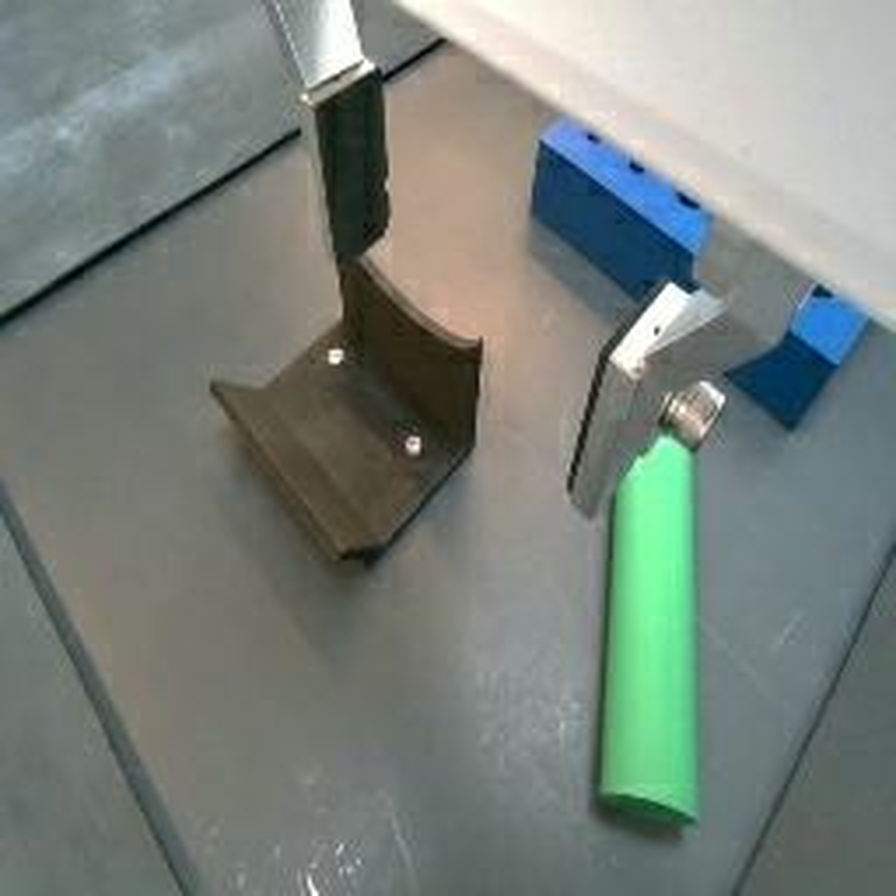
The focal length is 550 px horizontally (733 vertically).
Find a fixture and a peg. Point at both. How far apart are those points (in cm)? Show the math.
Fixture: pixel (351, 428), depth ≈ 34.3 cm
Peg: pixel (649, 649), depth ≈ 26.1 cm
Offset in the image plane ≈ 17.5 cm
Depth offset = 34.3 - 26.1 = 8.2 cm
Straight-line distance = √(offset in the image plane² + depth offset²) = √(17.5² + 8.2²) = 19.3 cm
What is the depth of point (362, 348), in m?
0.37
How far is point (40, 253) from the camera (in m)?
0.39
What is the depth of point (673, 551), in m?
0.28
